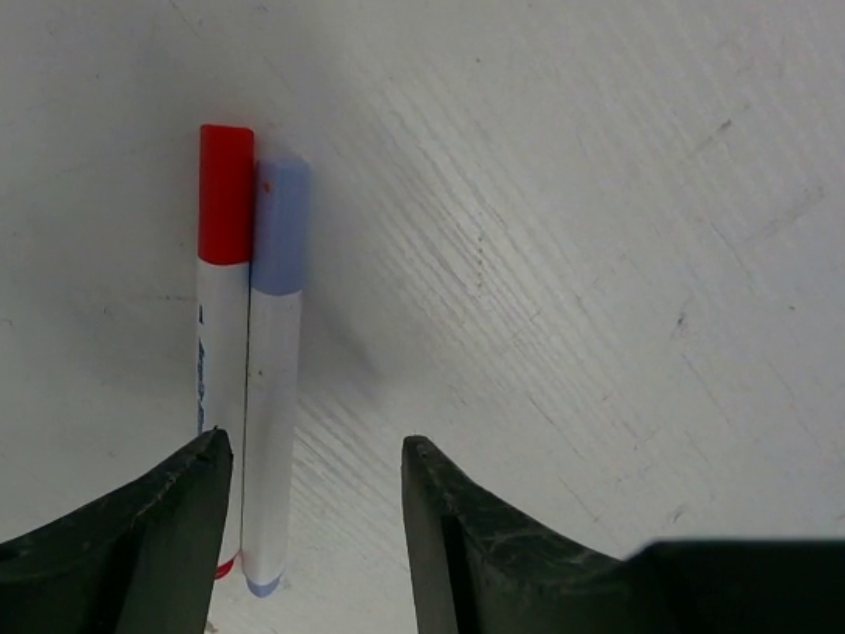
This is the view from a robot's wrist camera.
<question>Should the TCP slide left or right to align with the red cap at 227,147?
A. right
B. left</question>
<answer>B</answer>
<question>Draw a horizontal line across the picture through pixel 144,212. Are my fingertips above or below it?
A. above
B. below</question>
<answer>B</answer>
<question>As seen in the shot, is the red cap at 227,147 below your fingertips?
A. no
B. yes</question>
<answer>A</answer>
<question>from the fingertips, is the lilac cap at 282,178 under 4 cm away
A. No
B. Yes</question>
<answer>A</answer>
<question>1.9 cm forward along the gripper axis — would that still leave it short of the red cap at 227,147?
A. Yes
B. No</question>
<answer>A</answer>
